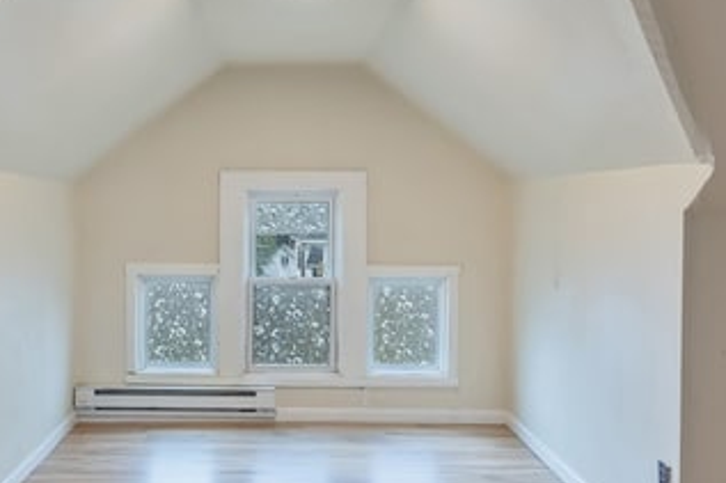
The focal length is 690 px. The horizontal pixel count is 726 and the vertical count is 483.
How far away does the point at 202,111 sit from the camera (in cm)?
410

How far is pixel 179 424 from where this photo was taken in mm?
4073

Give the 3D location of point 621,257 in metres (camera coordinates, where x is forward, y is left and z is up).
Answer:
(2.91, -1.01, -0.06)

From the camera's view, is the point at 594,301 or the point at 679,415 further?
the point at 594,301

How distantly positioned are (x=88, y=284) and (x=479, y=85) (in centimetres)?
256

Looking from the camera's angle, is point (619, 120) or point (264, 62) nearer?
point (619, 120)

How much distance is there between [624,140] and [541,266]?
1.31m

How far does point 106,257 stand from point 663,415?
306 centimetres

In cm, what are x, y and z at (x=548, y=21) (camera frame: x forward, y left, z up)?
(237, -60, 74)

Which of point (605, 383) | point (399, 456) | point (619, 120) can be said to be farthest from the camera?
point (399, 456)

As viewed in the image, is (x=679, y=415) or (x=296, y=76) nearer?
(x=679, y=415)

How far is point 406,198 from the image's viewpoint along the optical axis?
4.32 meters

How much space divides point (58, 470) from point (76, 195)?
160cm

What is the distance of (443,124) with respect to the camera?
13.9 ft

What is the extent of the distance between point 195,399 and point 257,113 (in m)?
1.78

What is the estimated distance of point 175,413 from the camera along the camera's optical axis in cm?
409

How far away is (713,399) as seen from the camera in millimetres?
2509

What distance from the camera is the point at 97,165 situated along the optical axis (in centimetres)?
404

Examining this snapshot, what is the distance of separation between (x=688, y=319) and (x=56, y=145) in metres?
2.72

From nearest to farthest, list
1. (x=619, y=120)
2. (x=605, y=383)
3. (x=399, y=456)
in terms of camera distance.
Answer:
(x=619, y=120)
(x=605, y=383)
(x=399, y=456)

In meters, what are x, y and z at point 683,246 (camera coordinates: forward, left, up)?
(2.45, -1.05, -0.01)

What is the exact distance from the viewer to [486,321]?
14.4ft

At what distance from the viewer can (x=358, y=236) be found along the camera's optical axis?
4.29m
